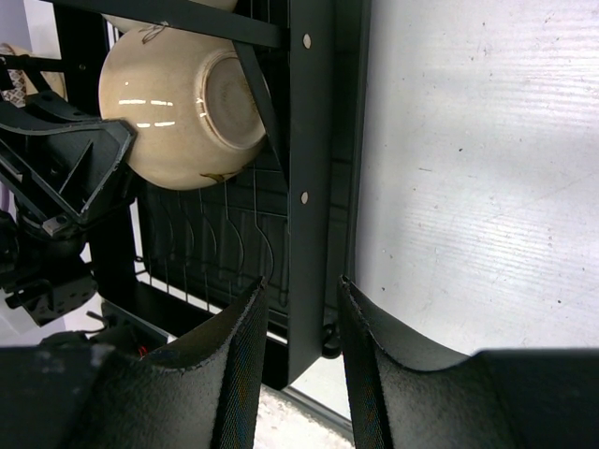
Please say distance from gripper finger tip until the cream bowl near (175, 83). Answer in centimeters. Format: JSON Answer: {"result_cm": 14.6}
How far away from the fingertips is the dish rack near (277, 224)? Answer in centimeters. Format: JSON Answer: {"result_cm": 20.5}
